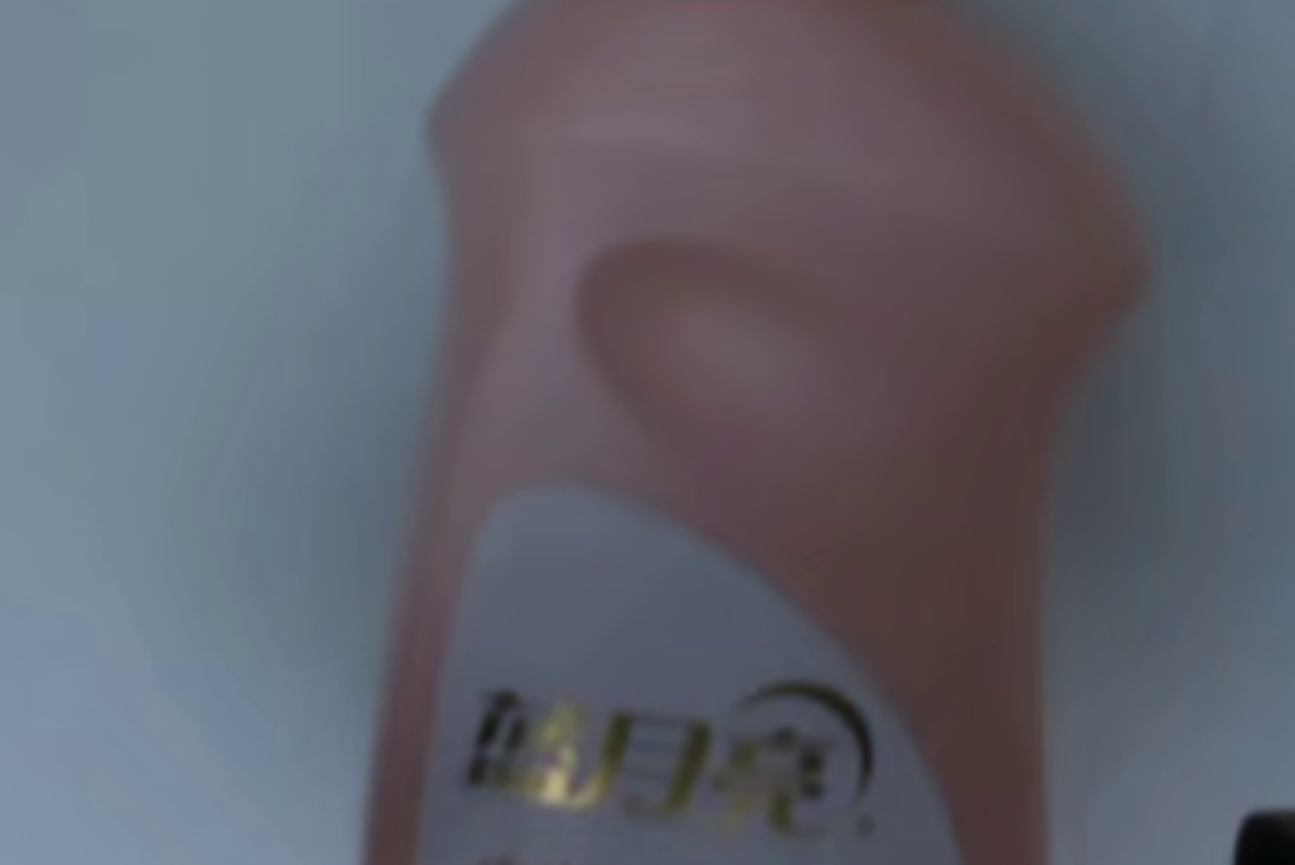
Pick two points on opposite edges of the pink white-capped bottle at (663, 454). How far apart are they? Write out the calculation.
Actual span ≈ 4.8 cm
Edge pixels: (432, 433), (1046, 491)
Span in the image = √((1046 − 432)² + (491 − 433)²) = 617 px
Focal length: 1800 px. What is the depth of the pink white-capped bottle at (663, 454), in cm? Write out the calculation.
Depth = focal length × actual span ÷ span in the image = 1800 × 4.8 ÷ 617 = 14.0 cm
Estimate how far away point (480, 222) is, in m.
0.134
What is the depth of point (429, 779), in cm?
14.3
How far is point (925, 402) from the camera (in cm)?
12.8
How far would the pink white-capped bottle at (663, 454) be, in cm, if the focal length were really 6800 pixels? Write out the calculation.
Depth = focal length × actual span ÷ span in the image = 6800 × 4.8 ÷ 617 = 52.9 cm
